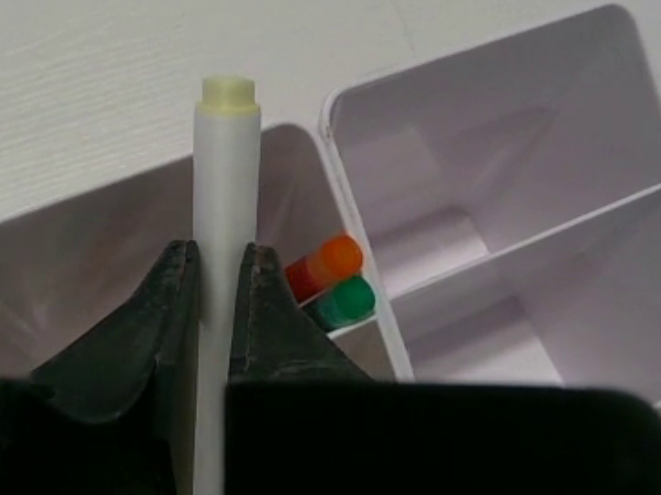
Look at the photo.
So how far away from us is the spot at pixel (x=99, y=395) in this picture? 7.2 centimeters.
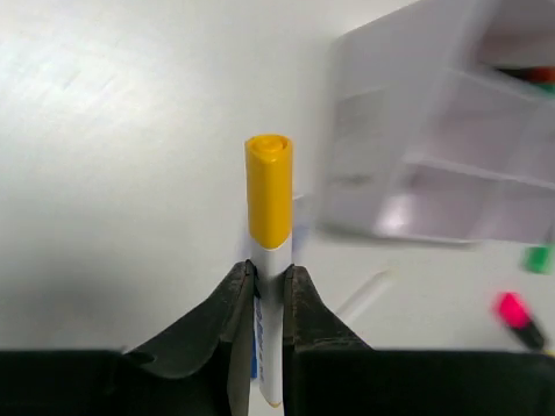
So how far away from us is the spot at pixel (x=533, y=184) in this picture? 30.9 centimeters.
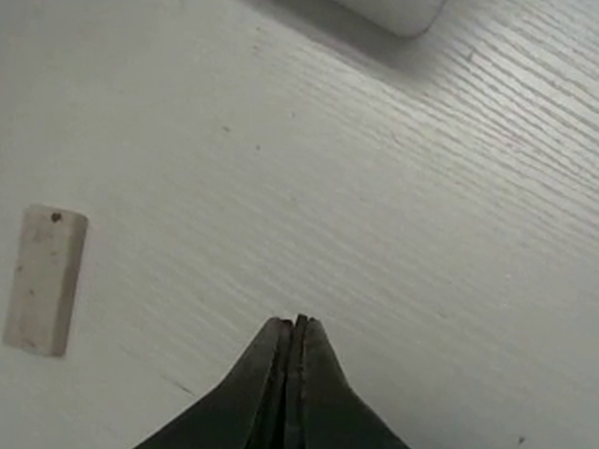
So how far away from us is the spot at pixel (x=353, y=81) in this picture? 27.6 centimeters.
